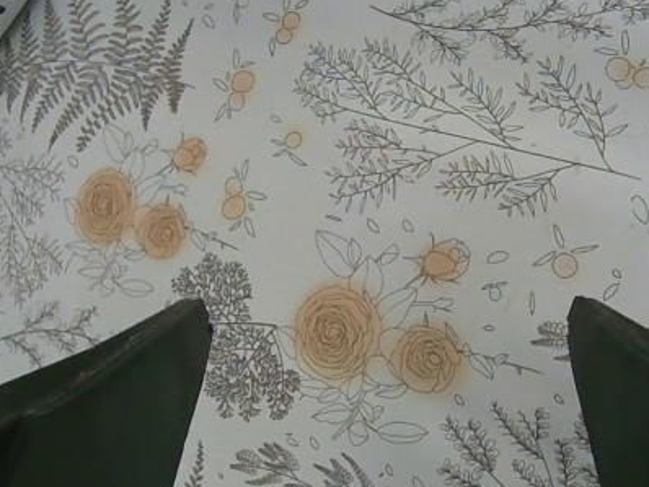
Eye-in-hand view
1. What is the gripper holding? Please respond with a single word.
Nothing
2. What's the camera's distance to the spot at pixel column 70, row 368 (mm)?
104 mm.
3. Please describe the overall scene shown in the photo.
The photo looks down on a pale surface printed with orange roses, round orange berries, and dark outlines of leaves and ferns. Two dark gripper fingers extend into the view from the lower left and lower right. No separate object lies between them.
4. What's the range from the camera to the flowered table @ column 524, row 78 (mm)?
246 mm.
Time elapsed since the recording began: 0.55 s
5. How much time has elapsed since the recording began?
The elapsed time is 0.55 seconds.
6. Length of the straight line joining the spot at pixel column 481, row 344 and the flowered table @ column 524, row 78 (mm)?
106 mm.
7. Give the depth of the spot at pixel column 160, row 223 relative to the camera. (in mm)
322 mm.
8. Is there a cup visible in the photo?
No, there is not.
